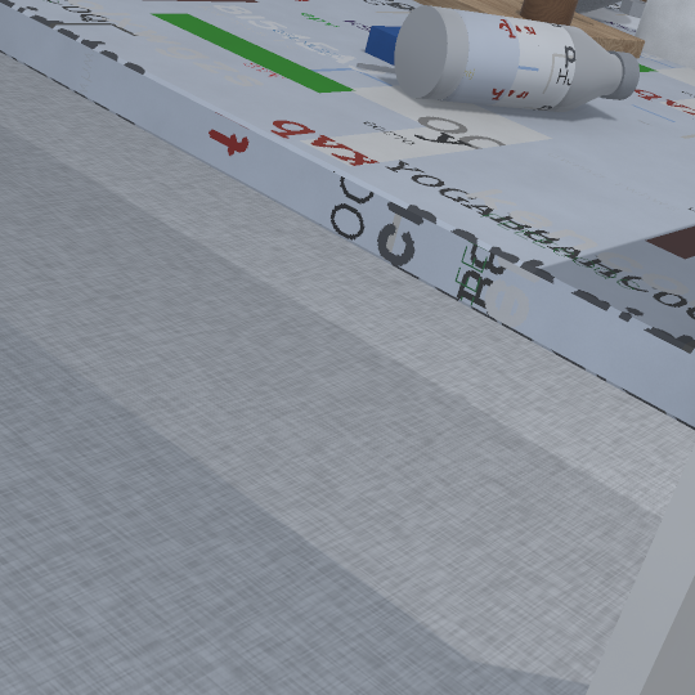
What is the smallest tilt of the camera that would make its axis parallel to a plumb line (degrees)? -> 65 deg
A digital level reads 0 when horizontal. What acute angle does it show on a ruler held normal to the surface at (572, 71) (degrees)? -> 12 deg
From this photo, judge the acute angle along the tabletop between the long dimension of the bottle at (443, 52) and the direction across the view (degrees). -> 29 deg
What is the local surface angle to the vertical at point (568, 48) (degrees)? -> 43 deg
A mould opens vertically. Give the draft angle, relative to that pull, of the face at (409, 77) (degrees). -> 0 deg
